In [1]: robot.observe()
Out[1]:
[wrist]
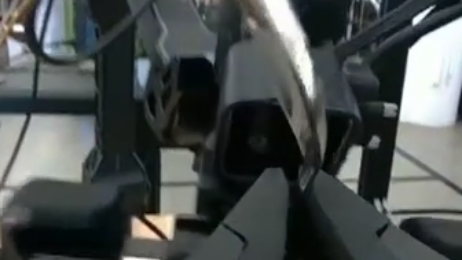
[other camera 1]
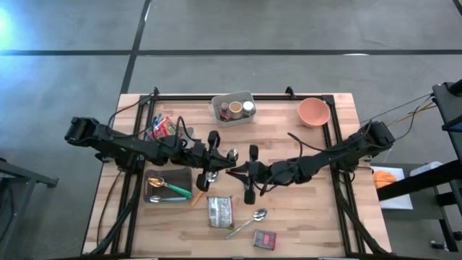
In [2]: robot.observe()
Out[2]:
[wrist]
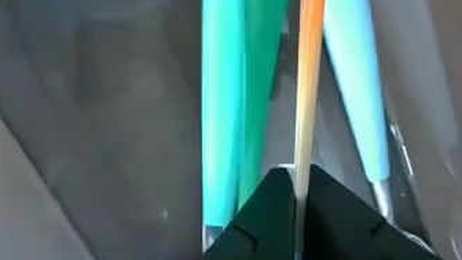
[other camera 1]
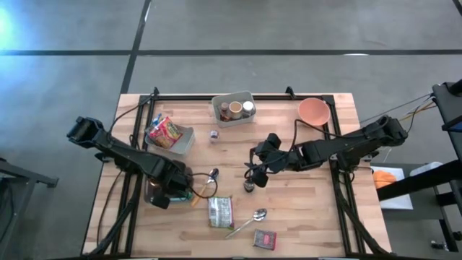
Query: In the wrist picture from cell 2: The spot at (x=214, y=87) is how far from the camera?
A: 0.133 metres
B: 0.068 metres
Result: A: 0.133 metres
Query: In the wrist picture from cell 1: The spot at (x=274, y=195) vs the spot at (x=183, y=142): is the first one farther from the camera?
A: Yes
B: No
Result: B: No
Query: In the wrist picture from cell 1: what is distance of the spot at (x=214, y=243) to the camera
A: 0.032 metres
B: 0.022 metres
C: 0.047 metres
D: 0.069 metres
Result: D: 0.069 metres
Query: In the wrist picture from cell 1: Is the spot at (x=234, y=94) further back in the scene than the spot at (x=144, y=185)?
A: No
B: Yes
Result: A: No
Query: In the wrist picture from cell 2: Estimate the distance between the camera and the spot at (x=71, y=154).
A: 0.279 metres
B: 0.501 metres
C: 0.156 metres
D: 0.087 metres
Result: C: 0.156 metres
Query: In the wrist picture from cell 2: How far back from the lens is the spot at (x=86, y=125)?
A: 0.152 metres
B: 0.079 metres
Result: A: 0.152 metres
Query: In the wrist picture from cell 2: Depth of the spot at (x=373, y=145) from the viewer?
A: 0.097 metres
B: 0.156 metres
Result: B: 0.156 metres
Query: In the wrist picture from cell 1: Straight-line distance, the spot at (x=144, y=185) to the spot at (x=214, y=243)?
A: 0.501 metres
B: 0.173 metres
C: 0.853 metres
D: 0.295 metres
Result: A: 0.501 metres
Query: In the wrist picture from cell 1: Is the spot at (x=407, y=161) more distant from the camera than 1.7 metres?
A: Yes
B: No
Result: A: Yes
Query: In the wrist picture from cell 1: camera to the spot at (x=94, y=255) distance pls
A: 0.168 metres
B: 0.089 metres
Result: A: 0.168 metres
